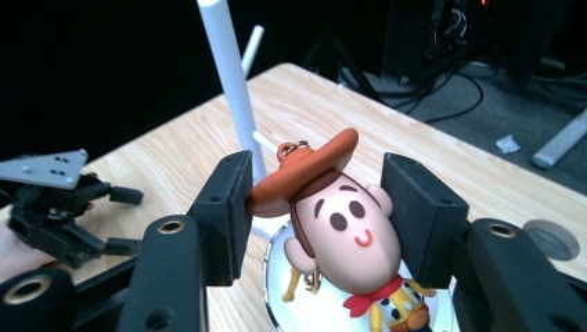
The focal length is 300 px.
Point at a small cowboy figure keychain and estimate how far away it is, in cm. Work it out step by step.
Position in the image: (344, 244)
Edges: (294, 267), (388, 221)
Size in pixels = √((388 - 294)² + (267 - 221)²) = 105 px
True size ≈ 3.2 cm
Depth = focal length × true size / size in pixels = 300 × 3.2 / 105 = 9.1 cm
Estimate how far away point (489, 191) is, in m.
0.37
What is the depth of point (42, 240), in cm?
30.4
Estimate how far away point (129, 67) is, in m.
0.69
